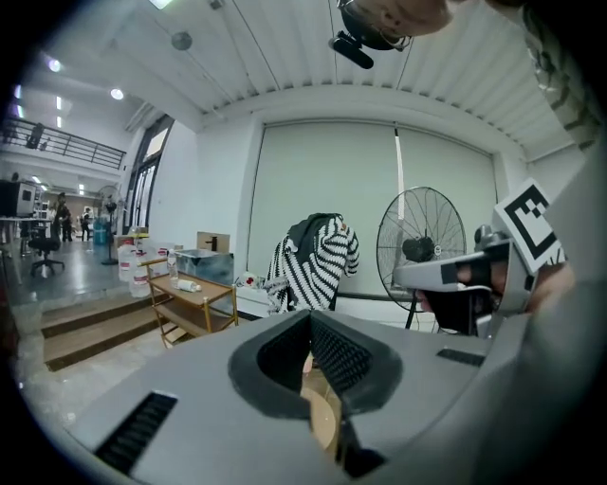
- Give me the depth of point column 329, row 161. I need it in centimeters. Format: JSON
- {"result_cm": 148.9}
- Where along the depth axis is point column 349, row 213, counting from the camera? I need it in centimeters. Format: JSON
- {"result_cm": 145.9}
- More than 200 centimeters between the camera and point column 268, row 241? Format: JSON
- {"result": false}
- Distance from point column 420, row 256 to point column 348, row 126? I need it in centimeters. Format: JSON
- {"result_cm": 166.7}
